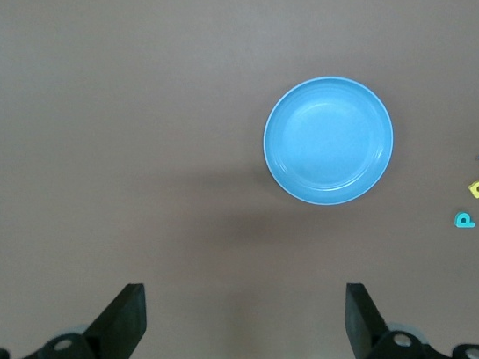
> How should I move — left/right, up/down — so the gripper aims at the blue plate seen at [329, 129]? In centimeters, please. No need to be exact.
Right: 10 centimetres, then up: 8 centimetres
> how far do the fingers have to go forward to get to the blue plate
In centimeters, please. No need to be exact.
Around 38 centimetres
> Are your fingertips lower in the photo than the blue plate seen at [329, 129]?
Yes
